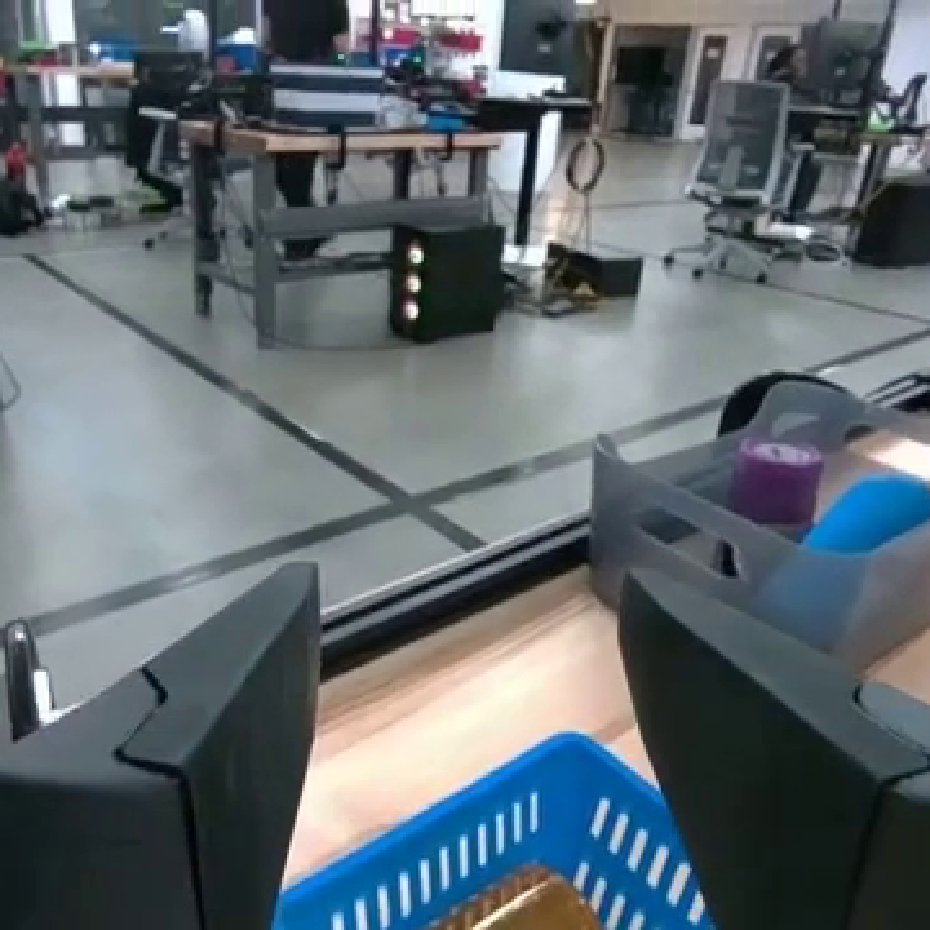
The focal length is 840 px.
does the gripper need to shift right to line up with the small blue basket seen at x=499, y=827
Yes.
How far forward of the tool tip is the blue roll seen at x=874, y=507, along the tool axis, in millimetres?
252mm in the pointing direction.
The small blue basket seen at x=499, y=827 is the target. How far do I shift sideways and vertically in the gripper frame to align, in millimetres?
Move 19mm to the right and 120mm down.
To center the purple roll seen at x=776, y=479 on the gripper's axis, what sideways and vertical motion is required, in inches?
It's 7.7in to the right and 4.0in down in the gripper's frame.
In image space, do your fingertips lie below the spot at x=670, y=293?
Yes.
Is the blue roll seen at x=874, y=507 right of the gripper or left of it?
Right, that's it.
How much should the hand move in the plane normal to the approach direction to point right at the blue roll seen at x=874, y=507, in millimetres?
The in-plane displacement from the gripper axis to the blue roll seen at x=874, y=507 amounts to 205mm to the right and 87mm down.
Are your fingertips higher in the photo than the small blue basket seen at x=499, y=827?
Yes.
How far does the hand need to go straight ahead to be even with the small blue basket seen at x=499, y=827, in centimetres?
That'd be 9.2cm.
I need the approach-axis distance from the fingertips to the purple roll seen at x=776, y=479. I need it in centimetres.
I'd say 33.1cm.
